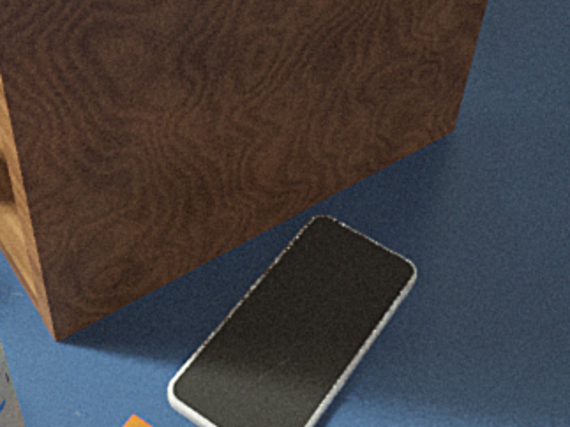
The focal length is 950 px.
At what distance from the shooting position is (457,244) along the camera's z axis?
58.2cm

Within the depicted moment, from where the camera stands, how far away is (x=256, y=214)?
1.839ft

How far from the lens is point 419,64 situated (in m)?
0.557

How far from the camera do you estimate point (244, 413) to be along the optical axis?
49.6 cm

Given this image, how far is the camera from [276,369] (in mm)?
513

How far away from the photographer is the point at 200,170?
496 millimetres

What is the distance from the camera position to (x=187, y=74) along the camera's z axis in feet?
1.438

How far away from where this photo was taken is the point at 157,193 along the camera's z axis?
488 mm

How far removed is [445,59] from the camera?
57.1 centimetres
